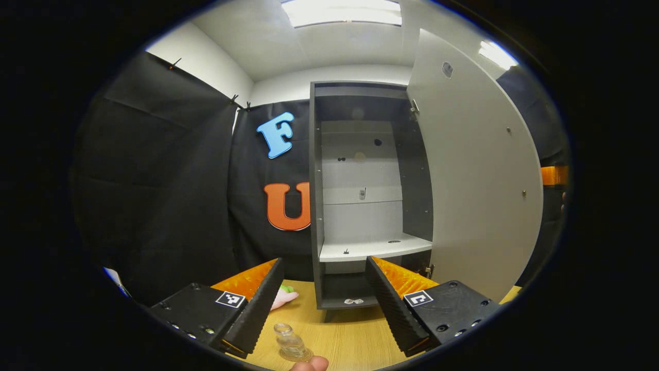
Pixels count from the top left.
[request] If you measured straight from the point at column 261, row 97 to the point at column 295, row 151 with a ruler, what would you get?
[reply] 118.2 cm.
[request] Estimate the camera's range to the point at column 255, row 147.
[reply] 94.3 cm.
[request] What distance is the point at column 430, row 197 from the camera at?
[reply] 43.8 cm.
[request] Is the point at column 295, row 151 set back farther from the camera than the point at column 261, row 97? (Y/N)
[reply] N.
[request] Depth of the point at column 444, row 252 from the viewer?
[reply] 33.5 cm.
[request] What distance separates the point at column 444, row 252 from the point at column 340, row 212?
[reply] 43.7 cm.
[request] Looking at this photo, what's the depth of the point at column 468, row 185?
[reply] 26.6 cm.
[request] How far back from the lens is the point at column 340, row 212?
[reply] 67.0 cm.
